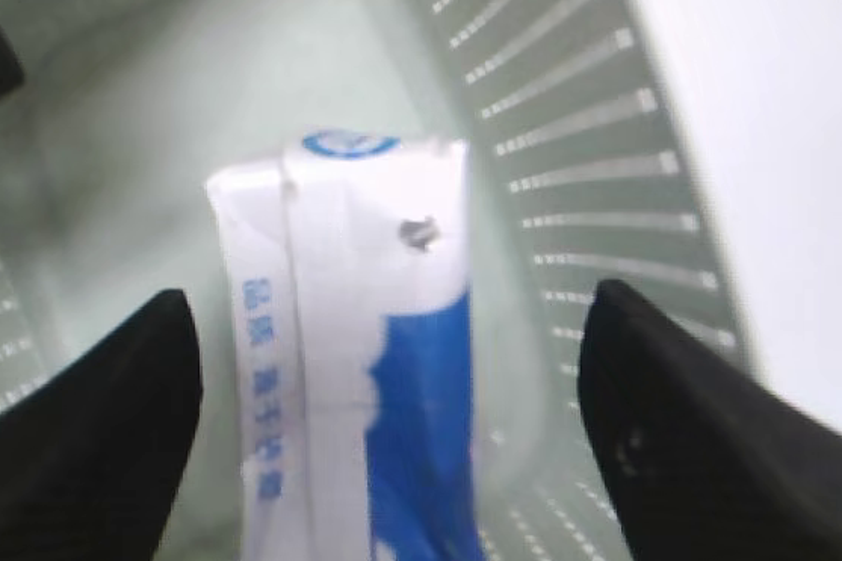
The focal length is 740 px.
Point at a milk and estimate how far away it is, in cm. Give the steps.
Position in the image: (348, 313)
Endpoints: (237, 363), (470, 353)
Size in pixels = sqrt((470 - 237)^2 + (363 - 353)^2) = 233 px
True size ≈ 3.7 cm
Distance from the camera = focal length * true size / size in pixels = 740 * 3.7 / 233 = 11.8 cm
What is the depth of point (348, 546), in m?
0.116
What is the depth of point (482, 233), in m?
0.255
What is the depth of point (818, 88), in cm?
28.4
